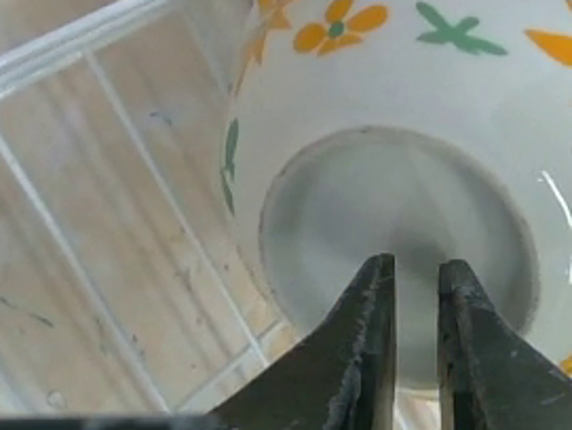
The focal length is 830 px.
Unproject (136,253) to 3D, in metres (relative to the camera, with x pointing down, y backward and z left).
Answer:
(0.011, -0.247, 0.042)

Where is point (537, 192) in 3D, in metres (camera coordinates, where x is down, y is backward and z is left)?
(-0.004, -0.135, -0.042)

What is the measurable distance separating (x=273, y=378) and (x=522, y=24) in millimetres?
80

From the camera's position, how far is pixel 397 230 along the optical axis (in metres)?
0.149

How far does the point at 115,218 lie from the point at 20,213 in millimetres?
25

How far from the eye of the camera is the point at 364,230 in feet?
0.497

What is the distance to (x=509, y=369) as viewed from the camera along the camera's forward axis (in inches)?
3.62

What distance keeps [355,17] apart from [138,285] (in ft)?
0.418

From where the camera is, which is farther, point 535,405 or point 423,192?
point 423,192

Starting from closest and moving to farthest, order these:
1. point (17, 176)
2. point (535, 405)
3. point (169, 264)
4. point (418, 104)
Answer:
point (535, 405) < point (418, 104) < point (17, 176) < point (169, 264)

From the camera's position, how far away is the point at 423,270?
14.9 cm

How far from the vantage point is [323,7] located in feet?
0.498

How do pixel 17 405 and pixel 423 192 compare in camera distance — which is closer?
pixel 423 192

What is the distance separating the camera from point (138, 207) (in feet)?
0.813

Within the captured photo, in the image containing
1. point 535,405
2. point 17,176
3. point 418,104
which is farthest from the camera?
point 17,176

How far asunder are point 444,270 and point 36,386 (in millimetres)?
138

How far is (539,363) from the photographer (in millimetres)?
94

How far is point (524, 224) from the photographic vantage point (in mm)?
136

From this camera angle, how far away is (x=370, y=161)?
144mm

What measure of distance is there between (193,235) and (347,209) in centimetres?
11.3

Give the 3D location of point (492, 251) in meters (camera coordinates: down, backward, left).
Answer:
(0.007, -0.143, -0.036)

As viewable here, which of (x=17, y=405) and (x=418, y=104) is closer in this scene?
(x=418, y=104)
